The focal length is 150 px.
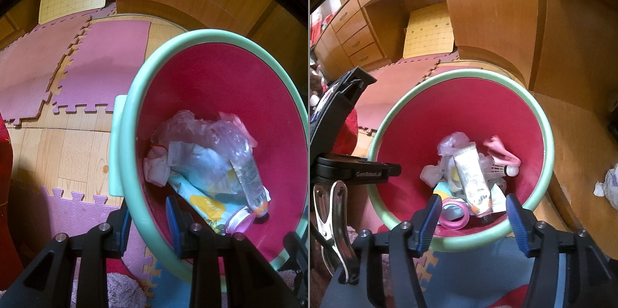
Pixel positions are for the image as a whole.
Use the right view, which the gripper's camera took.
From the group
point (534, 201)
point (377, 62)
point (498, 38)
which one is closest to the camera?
point (534, 201)

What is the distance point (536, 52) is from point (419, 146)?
1.143ft

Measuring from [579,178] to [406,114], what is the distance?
0.360 m

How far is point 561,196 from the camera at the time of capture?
23.4 centimetres

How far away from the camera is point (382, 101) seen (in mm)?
666

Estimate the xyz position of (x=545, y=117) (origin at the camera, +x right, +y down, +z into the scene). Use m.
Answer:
(0.099, -0.046, 0.155)

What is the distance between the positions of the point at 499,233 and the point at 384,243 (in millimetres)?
92

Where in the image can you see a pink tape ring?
(454, 214)

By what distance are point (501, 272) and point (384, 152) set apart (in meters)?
0.372

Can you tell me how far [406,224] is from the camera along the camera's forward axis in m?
0.078

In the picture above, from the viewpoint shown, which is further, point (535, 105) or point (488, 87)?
point (488, 87)

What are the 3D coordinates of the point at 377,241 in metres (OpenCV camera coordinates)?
(-0.054, 0.053, 0.066)

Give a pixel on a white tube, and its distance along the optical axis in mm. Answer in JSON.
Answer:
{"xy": [474, 179], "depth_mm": 200}

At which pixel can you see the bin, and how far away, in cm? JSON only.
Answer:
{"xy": [548, 147], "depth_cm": 14.1}

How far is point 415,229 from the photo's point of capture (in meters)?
0.077

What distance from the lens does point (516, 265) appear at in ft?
0.873

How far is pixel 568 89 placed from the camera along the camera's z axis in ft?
0.918

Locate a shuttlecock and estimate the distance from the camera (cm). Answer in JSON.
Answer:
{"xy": [505, 169], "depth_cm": 23.7}

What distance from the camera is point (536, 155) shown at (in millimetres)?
179

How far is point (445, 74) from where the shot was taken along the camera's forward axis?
0.215 meters

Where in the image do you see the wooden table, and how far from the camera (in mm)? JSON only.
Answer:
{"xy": [581, 142], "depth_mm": 259}

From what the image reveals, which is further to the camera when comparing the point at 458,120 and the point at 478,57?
the point at 478,57
